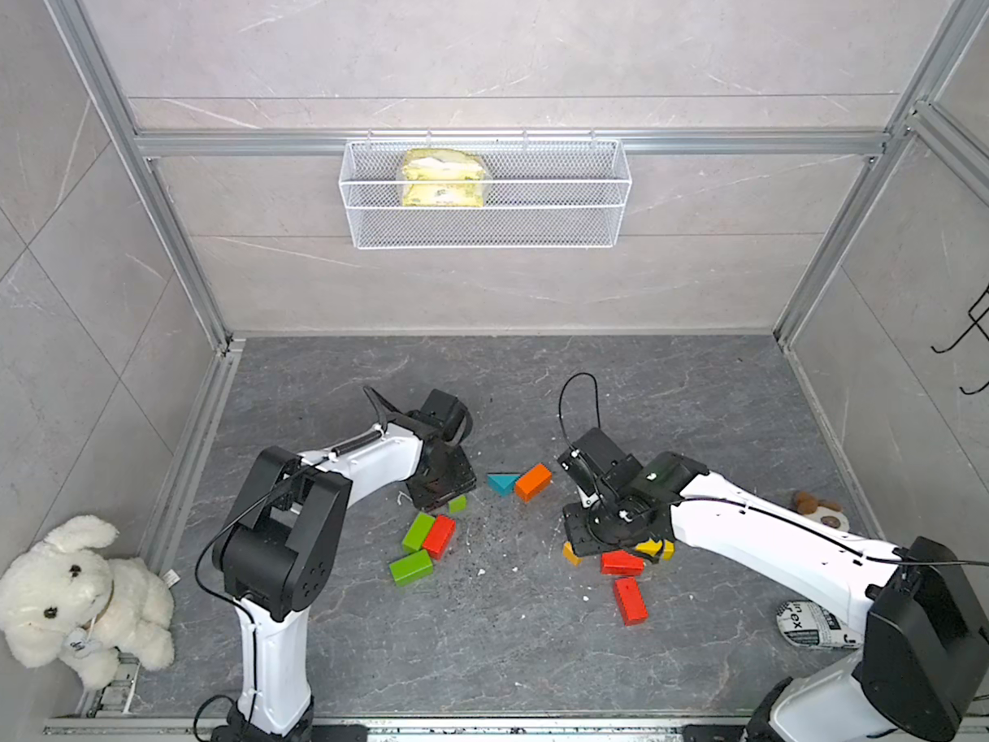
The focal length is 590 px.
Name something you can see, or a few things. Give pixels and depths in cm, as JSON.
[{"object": "orange block", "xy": [535, 481], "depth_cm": 98.1}, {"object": "green block", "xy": [405, 570], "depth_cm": 88.8}, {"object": "yellow bag in basket", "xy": [433, 178], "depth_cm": 89.2}, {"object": "white wire mesh basket", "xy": [542, 193], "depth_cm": 91.6}, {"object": "red block vertical", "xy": [631, 605], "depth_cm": 86.3}, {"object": "white plush dog toy", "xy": [63, 600], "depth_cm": 71.0}]
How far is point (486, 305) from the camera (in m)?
1.218
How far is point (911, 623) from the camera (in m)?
0.421
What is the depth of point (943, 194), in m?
0.847
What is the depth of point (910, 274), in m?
0.937
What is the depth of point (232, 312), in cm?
123.1
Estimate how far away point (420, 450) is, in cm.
71.7
